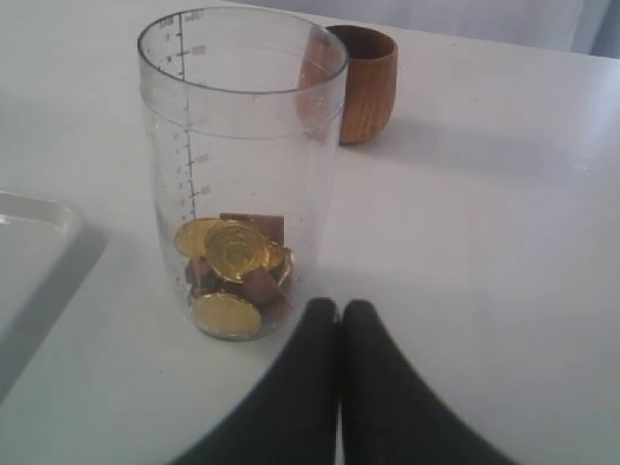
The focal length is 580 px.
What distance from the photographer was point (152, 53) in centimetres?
24.4

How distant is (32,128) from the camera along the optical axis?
0.462m

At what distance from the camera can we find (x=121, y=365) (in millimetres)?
305

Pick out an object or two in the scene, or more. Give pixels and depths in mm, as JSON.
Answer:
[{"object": "measuring cup", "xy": [240, 168], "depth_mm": 235}]

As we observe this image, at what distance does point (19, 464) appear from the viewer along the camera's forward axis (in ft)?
0.866

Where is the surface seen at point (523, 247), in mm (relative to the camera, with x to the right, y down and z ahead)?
(148, 11, 401)

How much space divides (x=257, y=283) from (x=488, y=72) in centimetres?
44.7

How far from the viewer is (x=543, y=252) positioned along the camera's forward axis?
398mm

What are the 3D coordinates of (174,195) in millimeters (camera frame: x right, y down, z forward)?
(-58, -16, 252)

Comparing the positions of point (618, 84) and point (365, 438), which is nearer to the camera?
point (365, 438)

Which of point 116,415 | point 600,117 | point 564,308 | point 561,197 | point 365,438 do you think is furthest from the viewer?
point 600,117

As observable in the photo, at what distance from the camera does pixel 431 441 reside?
7.0cm

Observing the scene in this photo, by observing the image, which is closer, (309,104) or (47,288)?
(309,104)

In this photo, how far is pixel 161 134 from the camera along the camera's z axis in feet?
0.764

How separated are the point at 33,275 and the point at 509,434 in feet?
0.896

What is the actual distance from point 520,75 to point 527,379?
16.19 inches

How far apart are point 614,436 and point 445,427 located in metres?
0.271

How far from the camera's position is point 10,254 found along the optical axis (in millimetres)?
356
